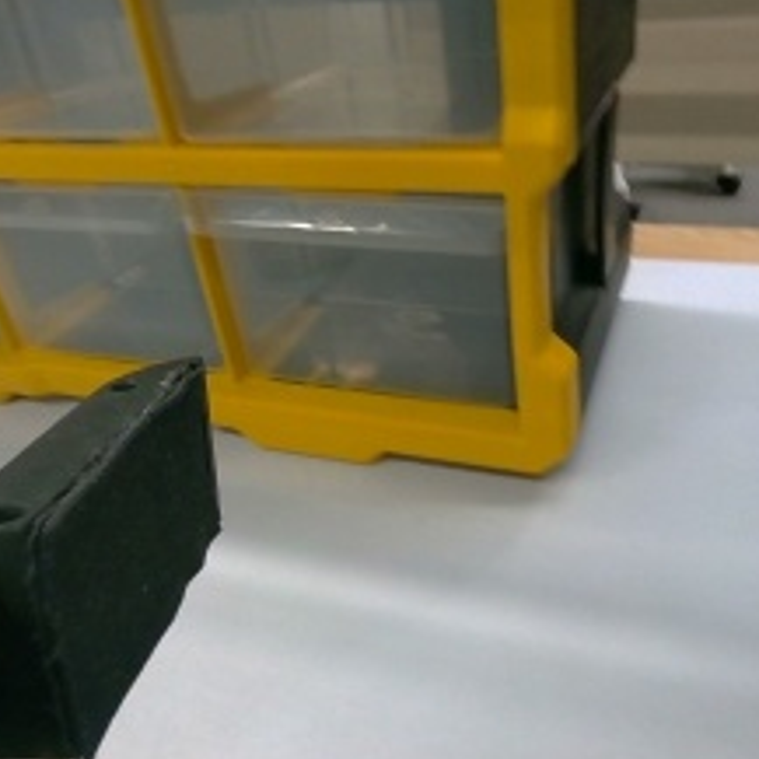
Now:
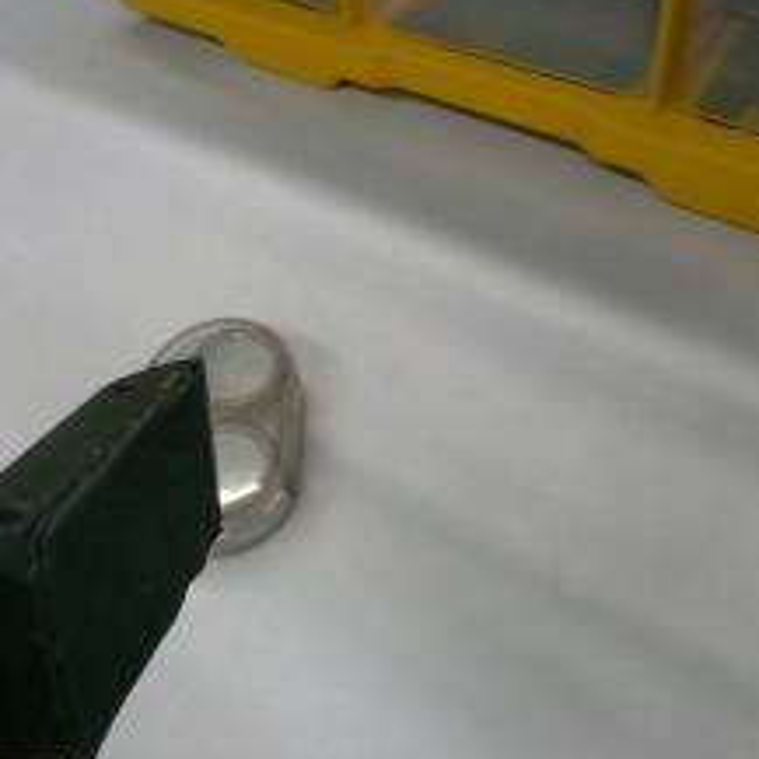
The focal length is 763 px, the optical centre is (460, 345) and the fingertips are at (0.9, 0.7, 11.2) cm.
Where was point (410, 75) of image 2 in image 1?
[60, 381]
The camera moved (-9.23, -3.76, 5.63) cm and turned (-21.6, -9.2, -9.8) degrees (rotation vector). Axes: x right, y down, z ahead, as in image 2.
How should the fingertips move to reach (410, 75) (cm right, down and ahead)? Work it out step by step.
Match in image 1: (60, 381)
Lens distortion: small
With the camera's turn undone = (60, 381) rotated by (21.6, 9.2, 9.8) degrees = (209, 32)
Shift in x = 209 - 410 = -201 px
Pixels from centre = 209 - 460 = -251 px
Depth = (focal length · move right - pixels from centre · move ahead) / shift = (763 · (-9.23) - (-251) · 5.63) / (-201) = (-7042.49 - (-1413.13)) / (-201) = -5629.36 / (-201) = 28.0 cm
Right of the camera = (x - centre x) · depth / focal length = (410 - 460) · 28.0 / 763 = -1.8 cm
Down from the camera = (y - centre y) · depth / focal length = (75 - 345) · 28.0 / 763 = -9.9 cm
Offset = (right, down, depth) - fingertips = (-1.8, -9.9, 28.0) - (0.9, 0.7, 11.2) = (-2.7, -10.6, 16.8) cm
Between the fingers? no
